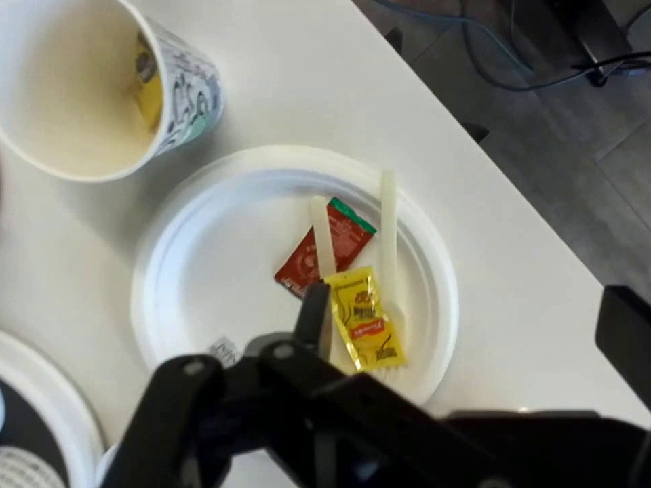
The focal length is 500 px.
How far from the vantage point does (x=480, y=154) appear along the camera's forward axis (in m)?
0.321

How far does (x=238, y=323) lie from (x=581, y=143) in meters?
0.984

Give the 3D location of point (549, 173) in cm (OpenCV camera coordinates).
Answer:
(51.1, -16.0, 109.6)

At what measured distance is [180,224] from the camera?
1.124 feet

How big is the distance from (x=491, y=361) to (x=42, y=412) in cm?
32.0

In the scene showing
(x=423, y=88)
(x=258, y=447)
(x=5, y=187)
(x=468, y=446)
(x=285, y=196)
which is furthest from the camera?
(x=5, y=187)

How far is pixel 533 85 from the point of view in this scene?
105.9 centimetres

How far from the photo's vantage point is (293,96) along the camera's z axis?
32.9 centimetres

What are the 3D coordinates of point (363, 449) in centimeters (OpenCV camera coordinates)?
(0.7, 3.5, 8.4)

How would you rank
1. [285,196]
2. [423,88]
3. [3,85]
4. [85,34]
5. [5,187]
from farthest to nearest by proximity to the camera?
[5,187], [285,196], [423,88], [85,34], [3,85]

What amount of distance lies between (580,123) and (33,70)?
108.4cm

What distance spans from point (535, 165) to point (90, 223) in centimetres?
98.8

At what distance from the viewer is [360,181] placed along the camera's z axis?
322 millimetres

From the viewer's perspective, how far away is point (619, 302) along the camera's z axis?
0.139 meters

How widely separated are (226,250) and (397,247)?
0.393 feet

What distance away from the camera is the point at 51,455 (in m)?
0.386

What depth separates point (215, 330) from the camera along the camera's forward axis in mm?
373

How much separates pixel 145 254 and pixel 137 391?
0.119 metres

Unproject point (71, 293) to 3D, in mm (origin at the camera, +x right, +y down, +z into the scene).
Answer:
(-184, 36, 381)

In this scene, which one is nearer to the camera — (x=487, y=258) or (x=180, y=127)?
(x=180, y=127)

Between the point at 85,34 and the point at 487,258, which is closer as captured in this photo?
the point at 85,34

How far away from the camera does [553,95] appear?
41.57 inches

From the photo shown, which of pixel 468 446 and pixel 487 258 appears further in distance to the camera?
pixel 487 258
